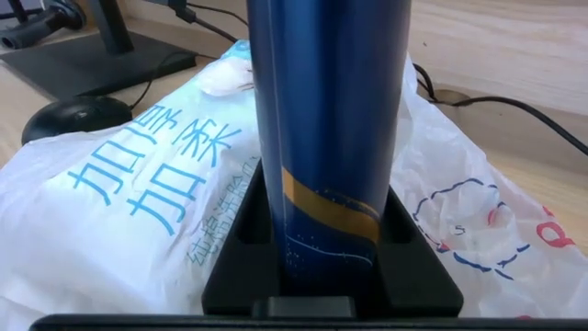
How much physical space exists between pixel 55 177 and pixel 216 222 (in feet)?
0.26

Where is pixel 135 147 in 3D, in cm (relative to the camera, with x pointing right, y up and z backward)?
(-7.1, 0.8, -13.5)

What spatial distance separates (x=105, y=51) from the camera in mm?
450

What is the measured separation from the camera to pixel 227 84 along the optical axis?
0.17 metres

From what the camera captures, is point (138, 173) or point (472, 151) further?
point (472, 151)

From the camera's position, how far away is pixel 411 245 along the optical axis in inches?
3.07

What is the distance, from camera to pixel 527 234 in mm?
125

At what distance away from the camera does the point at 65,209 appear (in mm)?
120

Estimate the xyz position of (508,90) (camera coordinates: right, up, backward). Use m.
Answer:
(0.259, 0.089, -0.356)

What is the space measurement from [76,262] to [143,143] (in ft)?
0.18

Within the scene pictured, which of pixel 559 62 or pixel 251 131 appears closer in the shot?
pixel 251 131

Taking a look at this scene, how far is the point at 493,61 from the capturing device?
349 millimetres

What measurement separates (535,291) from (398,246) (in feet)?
0.24

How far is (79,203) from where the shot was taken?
12.1cm

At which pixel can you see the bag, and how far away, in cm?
(138, 184), 12.4 cm

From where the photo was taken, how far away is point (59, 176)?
0.13m

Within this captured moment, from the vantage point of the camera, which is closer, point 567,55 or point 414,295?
point 414,295

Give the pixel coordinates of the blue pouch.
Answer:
(332, 119)
